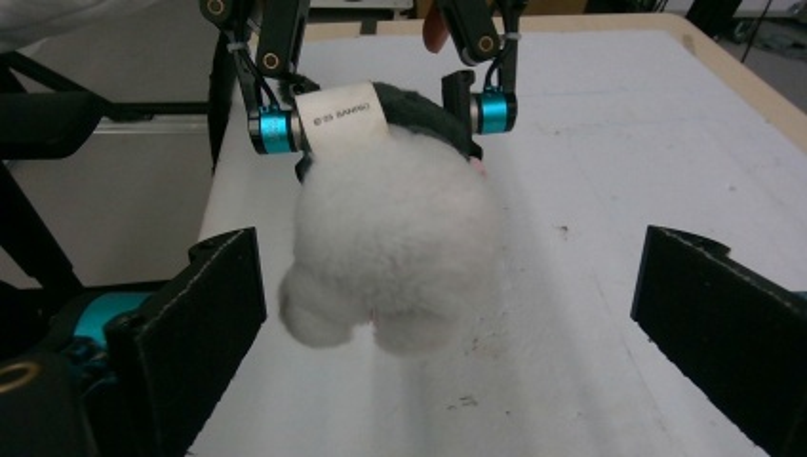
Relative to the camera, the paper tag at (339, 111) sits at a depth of 8.9 centimeters.
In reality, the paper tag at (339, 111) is 1.7 centimeters wide.
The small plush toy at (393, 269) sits 8.2 centimeters from the camera.
